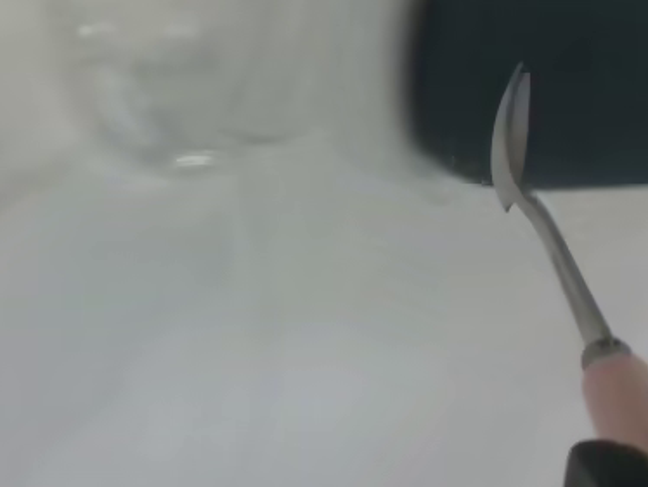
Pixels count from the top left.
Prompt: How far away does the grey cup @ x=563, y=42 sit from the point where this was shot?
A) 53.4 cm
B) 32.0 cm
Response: B)

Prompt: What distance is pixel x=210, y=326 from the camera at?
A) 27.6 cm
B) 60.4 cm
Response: A)

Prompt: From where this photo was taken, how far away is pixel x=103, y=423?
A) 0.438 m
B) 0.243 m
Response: B)

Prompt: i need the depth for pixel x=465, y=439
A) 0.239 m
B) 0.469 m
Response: B)

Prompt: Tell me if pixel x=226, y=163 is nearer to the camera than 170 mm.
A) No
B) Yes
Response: A)

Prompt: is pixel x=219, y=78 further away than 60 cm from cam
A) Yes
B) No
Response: B)

